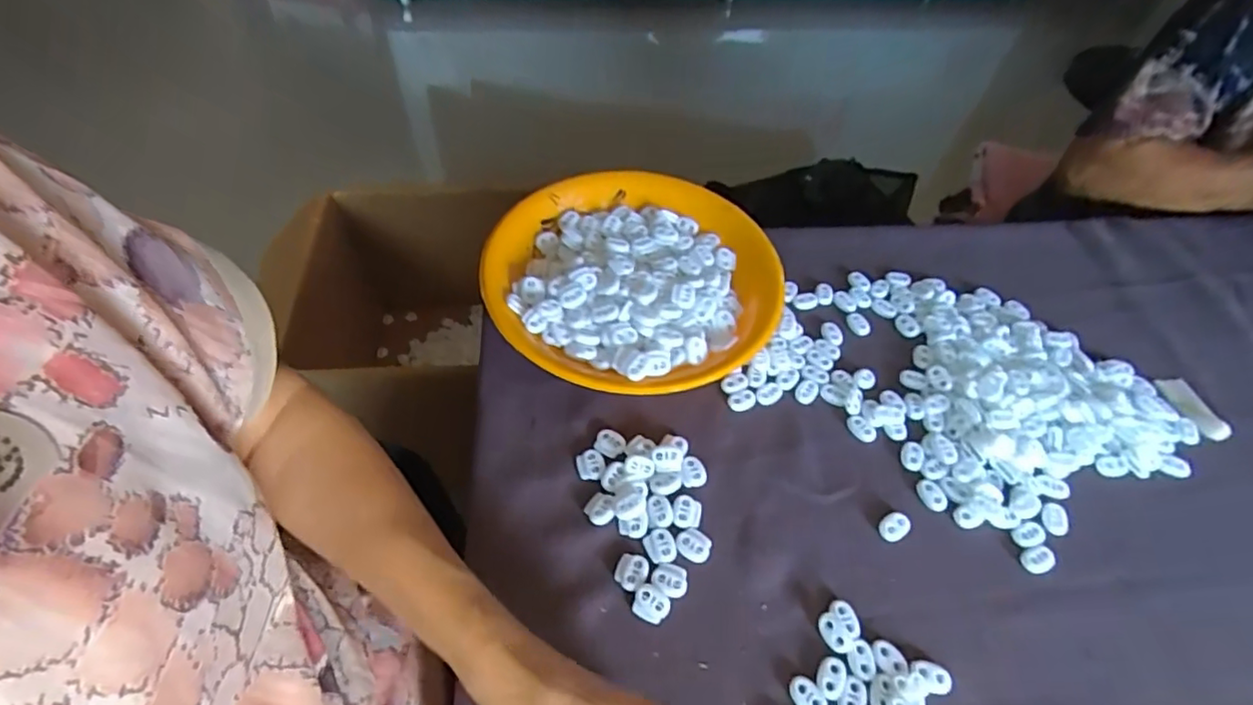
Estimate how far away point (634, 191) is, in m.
0.470
